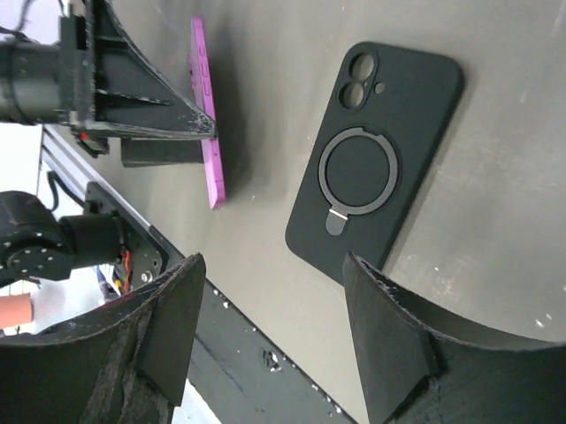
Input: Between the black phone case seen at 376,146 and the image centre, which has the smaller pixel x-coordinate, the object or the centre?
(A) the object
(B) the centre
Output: B
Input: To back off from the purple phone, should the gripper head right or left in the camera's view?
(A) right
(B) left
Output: A
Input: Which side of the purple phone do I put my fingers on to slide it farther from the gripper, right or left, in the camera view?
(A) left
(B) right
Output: B
